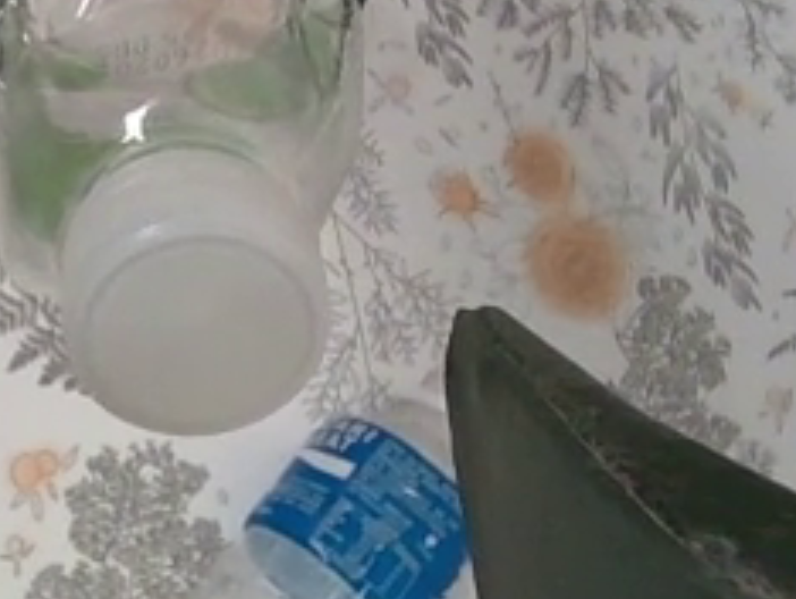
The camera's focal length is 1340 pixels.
[request] How wide does the hand have to open to take the white cap located at [195, 284]?
[reply] To fit around the white cap located at [195, 284], the fingers should spread 3.0 centimetres.
[request] From the camera, how far is the white cap located at [195, 284]?
[reply] The depth of the white cap located at [195, 284] is 15.3 centimetres.
